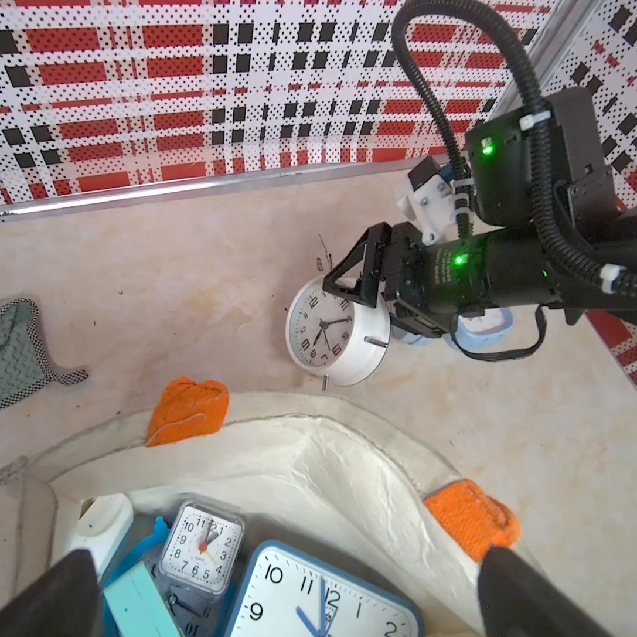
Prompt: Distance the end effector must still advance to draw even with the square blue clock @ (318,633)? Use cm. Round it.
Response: 11 cm

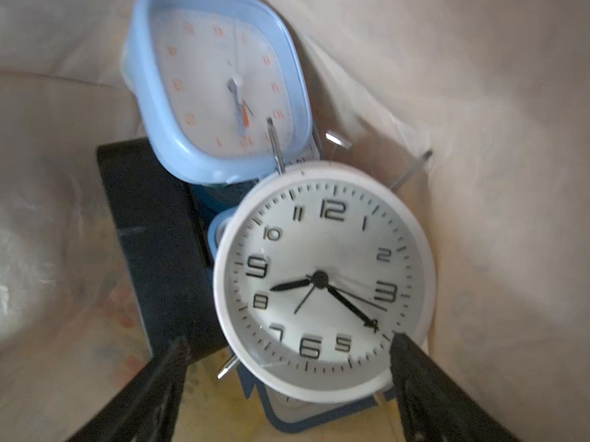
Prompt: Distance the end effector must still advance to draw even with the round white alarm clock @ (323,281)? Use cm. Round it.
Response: 4 cm

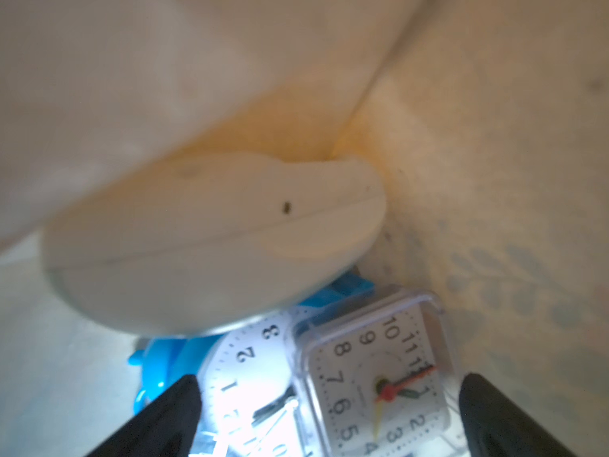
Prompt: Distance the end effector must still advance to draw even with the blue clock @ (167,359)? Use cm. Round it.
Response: 3 cm

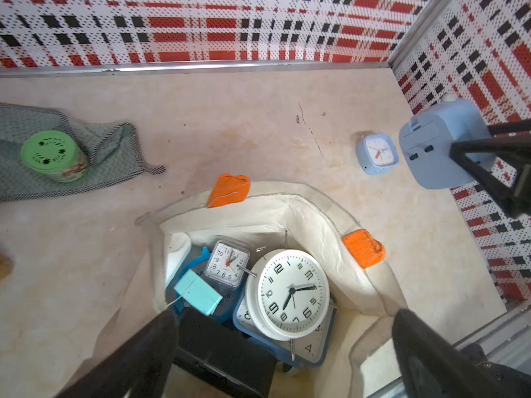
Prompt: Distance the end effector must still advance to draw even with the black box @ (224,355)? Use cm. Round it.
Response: 10 cm

